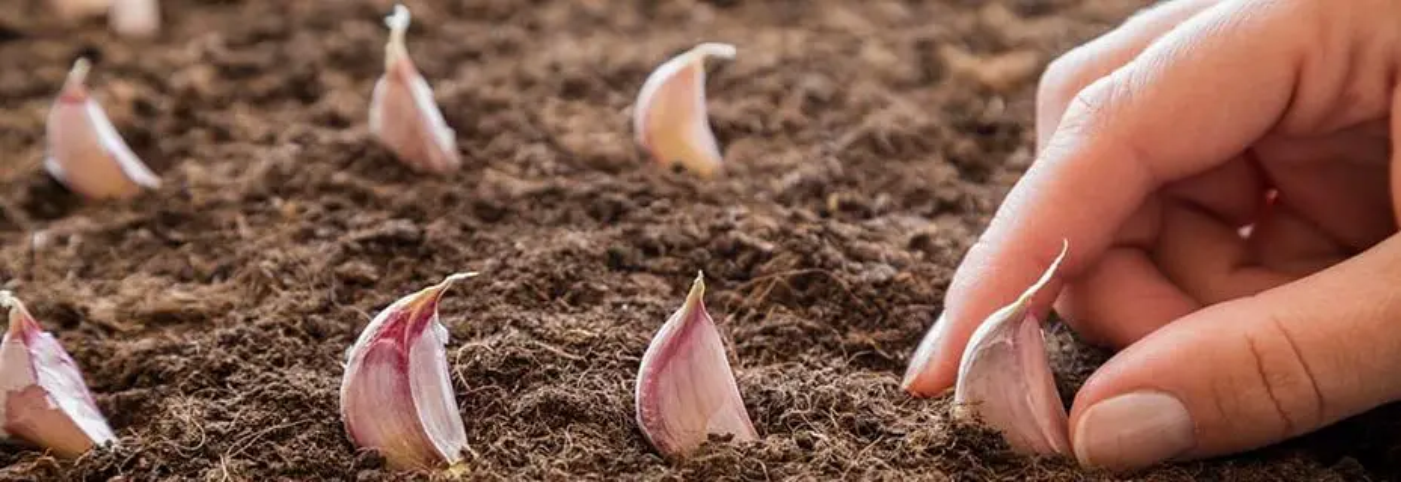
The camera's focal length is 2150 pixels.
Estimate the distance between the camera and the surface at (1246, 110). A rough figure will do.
It's roughly 325 millimetres from the lens.
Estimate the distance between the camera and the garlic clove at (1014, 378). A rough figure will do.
It's roughly 309 millimetres from the lens.
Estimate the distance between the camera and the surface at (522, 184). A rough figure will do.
It's roughly 402 millimetres from the lens.
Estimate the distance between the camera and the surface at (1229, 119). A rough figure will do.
It's roughly 326 millimetres from the lens.
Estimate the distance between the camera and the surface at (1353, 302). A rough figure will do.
It's roughly 294 millimetres from the lens.
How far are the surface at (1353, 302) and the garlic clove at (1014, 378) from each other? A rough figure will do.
approx 48 millimetres
